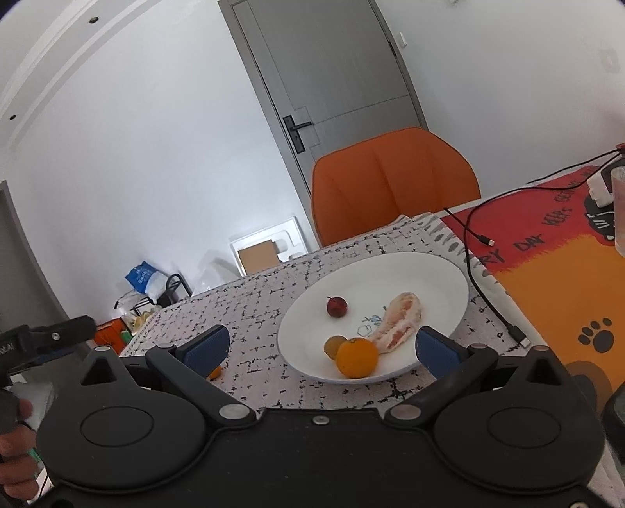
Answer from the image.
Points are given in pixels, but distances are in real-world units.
- straight-line distance point (92, 282) to point (296, 143): 2.054 m
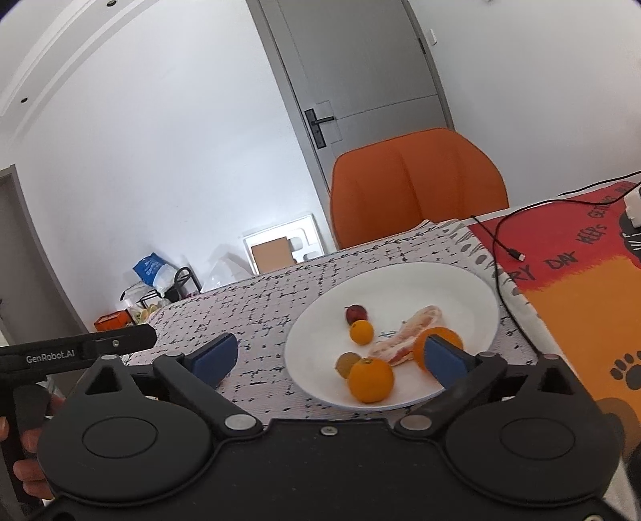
- straight-line distance point (113, 314) to point (393, 389): 2.649 m
